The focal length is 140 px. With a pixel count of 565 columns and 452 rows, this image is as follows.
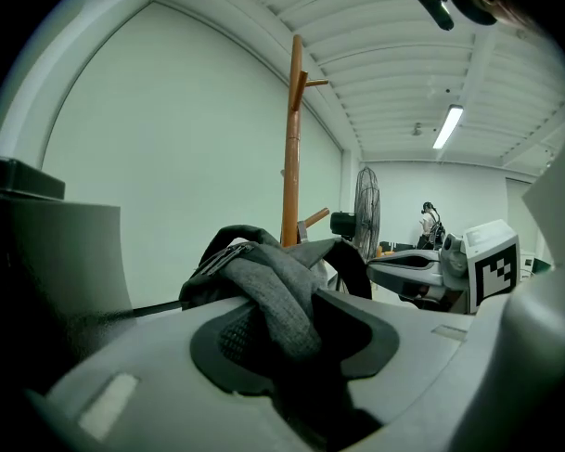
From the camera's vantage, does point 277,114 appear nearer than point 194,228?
No

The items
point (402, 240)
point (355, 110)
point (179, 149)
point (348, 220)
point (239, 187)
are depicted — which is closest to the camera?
point (179, 149)

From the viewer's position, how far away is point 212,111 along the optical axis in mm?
719

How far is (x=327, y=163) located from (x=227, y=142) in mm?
1804

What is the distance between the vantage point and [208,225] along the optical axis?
2.739 ft

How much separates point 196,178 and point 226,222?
0.346m

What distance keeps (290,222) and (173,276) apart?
32.39 inches

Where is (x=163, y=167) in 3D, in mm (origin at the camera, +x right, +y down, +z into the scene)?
(-635, -309, 590)

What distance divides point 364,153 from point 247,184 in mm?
3521

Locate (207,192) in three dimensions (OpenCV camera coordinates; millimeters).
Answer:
(-468, -207, 805)

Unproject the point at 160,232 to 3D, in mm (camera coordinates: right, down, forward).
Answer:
(-656, 35, 619)

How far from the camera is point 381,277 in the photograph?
0.152 metres

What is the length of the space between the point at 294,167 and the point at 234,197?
774 millimetres

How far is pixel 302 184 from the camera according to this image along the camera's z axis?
163.1cm

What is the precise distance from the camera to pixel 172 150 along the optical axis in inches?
23.74

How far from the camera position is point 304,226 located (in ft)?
0.961

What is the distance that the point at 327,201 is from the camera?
2.240 metres

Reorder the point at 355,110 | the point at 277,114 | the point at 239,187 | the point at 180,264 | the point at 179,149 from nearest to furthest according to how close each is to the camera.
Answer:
the point at 179,149, the point at 180,264, the point at 239,187, the point at 277,114, the point at 355,110

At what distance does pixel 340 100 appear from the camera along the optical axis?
163.9 cm

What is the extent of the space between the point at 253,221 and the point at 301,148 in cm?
108.2

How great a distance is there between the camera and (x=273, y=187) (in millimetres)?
1250

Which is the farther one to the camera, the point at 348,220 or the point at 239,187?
the point at 239,187

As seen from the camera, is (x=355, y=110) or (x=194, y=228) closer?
(x=194, y=228)
